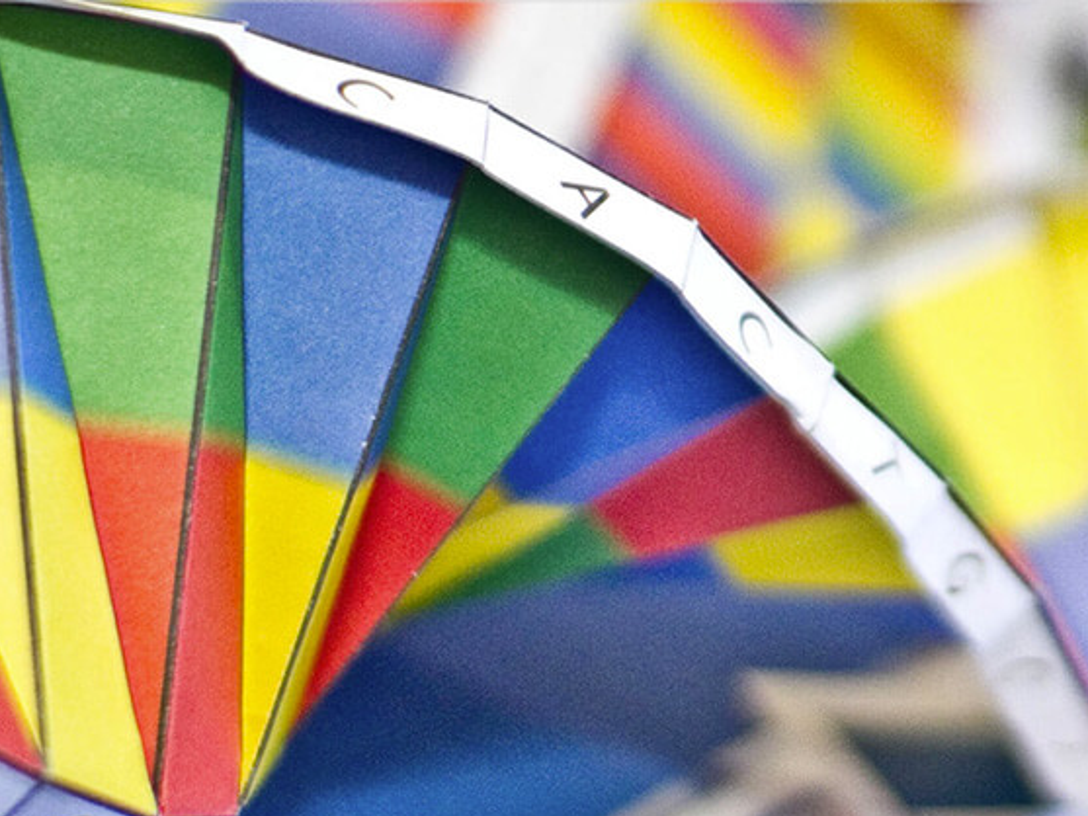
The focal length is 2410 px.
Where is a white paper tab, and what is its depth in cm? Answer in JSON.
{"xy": [370, 96], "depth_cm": 23.3}
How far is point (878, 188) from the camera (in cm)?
31.7
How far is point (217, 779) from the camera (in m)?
0.23
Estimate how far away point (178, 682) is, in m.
0.23
